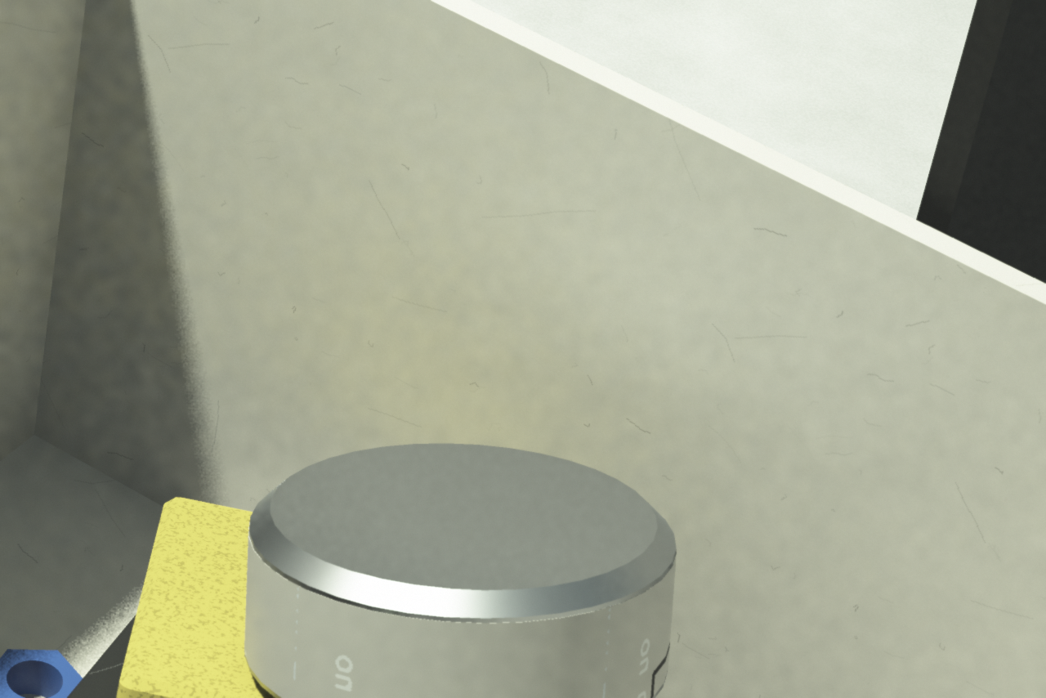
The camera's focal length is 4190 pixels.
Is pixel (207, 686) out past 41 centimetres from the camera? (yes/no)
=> yes
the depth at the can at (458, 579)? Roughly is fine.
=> 80 centimetres
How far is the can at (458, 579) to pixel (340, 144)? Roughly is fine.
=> 14 centimetres
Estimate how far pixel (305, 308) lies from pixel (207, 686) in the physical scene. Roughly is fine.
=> 13 centimetres
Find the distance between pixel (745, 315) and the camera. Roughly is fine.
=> 86 centimetres
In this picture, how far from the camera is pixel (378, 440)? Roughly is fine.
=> 94 centimetres
